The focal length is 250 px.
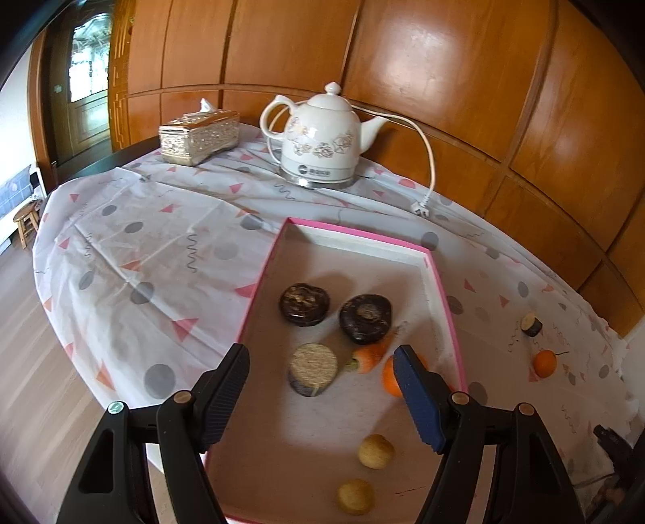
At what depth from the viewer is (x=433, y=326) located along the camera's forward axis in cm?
24.2

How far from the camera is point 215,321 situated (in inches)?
8.10

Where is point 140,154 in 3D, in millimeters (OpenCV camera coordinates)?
(-483, -338, 468)

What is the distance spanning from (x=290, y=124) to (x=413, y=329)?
37.8 cm

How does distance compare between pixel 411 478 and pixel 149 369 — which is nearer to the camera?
pixel 411 478

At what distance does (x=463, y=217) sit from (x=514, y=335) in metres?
0.274

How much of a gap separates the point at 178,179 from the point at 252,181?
15.0 centimetres

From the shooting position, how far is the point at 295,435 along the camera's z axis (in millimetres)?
151

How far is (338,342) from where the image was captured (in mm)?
213

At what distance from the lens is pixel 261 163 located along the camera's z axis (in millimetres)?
457

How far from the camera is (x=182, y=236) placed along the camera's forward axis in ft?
0.907

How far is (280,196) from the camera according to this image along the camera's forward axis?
0.368 m

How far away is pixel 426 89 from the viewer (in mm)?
342

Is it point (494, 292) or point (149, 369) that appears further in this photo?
point (494, 292)

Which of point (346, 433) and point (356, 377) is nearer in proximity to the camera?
point (346, 433)

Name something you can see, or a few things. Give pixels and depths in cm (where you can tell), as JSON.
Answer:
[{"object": "tan-topped round slice", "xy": [313, 369], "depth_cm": 16.4}, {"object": "pink-rimmed shallow box", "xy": [440, 290], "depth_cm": 24.8}, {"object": "small carrot", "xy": [369, 357], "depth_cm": 18.4}, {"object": "small dark slice", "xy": [531, 325], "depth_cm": 26.1}, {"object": "gold tissue box", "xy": [200, 135], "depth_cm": 39.9}, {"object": "orange", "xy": [389, 381]}]

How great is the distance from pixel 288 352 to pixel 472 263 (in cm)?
32.2

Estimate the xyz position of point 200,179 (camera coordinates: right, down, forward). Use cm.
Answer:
(-21.5, -18.1, 38.2)
